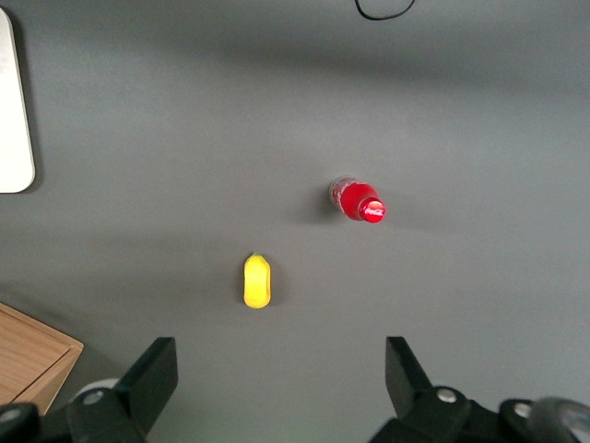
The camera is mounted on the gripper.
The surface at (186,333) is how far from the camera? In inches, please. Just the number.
24.9
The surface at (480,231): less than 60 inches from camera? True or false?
True.
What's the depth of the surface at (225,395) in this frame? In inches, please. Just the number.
26.0
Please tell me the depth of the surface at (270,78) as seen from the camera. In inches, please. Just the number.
22.0
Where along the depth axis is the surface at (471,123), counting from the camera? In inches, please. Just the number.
23.3
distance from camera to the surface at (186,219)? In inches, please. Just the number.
23.2
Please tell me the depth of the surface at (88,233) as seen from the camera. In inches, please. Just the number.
23.0
